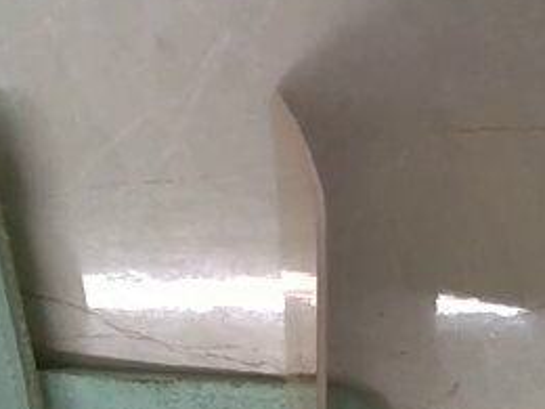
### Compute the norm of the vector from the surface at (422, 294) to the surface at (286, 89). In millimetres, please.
36

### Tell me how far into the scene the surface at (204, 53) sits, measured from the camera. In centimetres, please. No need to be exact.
12

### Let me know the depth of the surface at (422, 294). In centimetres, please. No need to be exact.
12

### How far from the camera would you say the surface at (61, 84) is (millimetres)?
125

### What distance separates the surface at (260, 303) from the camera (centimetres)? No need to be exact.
13

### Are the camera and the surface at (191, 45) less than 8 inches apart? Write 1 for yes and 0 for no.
1

